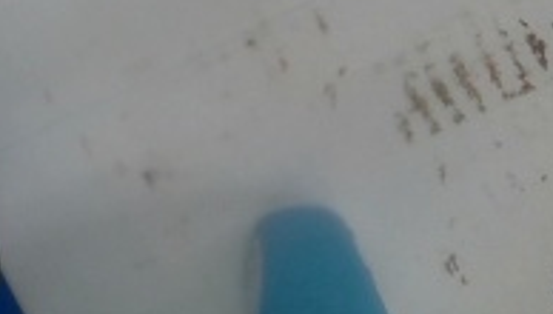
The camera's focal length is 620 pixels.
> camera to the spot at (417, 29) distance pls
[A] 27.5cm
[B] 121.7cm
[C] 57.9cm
A
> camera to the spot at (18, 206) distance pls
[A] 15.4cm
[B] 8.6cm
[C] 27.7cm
C
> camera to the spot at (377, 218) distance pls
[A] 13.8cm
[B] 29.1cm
B
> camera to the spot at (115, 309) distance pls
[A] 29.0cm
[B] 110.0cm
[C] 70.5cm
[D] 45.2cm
A
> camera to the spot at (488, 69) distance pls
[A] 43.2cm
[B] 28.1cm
B
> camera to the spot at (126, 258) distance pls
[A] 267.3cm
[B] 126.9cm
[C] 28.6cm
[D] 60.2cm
C
